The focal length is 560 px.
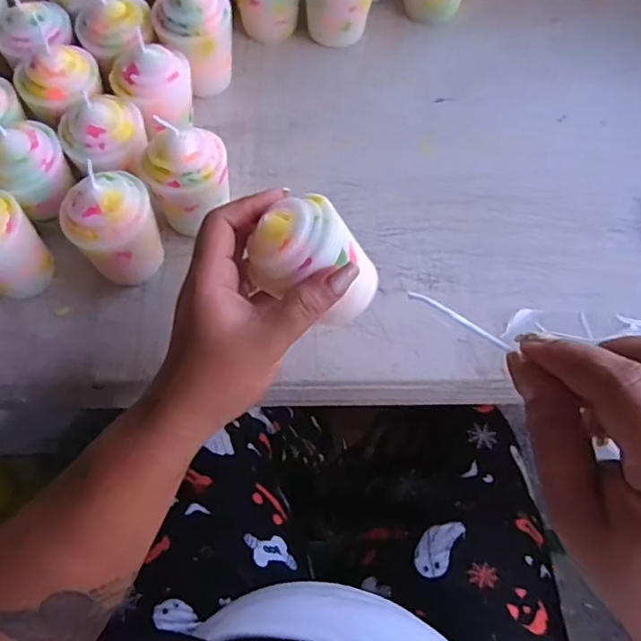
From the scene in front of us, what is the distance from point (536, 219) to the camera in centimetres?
42.2

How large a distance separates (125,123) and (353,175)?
16.9 cm

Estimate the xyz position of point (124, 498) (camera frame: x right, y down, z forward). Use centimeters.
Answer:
(-10.3, 9.3, 28.2)

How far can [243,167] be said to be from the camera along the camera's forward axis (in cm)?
44.0

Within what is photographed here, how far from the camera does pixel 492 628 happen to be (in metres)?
0.408

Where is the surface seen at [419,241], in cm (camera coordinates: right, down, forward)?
(7.0, -5.6, 41.6)

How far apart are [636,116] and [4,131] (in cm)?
46.3

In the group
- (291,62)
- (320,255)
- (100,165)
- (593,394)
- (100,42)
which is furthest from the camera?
(291,62)

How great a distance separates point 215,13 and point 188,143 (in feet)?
0.420

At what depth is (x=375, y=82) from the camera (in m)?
0.482

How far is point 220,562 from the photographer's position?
445mm

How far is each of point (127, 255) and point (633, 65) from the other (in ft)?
1.431

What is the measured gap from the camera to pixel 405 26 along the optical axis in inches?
20.14

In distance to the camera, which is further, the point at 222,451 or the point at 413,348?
the point at 222,451

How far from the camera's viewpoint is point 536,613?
1.392 feet

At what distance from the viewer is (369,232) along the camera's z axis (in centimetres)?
41.7

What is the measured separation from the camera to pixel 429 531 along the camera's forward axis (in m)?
0.468

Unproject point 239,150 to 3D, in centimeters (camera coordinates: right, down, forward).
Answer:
(-6.5, -13.2, 44.7)

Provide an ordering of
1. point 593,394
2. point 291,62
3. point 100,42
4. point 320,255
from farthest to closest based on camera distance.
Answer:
point 291,62
point 100,42
point 320,255
point 593,394

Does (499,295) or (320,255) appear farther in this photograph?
(499,295)

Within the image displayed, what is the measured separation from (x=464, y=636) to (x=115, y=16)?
52.1 cm

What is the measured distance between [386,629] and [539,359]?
0.795ft

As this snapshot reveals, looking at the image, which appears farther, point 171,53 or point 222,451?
point 222,451
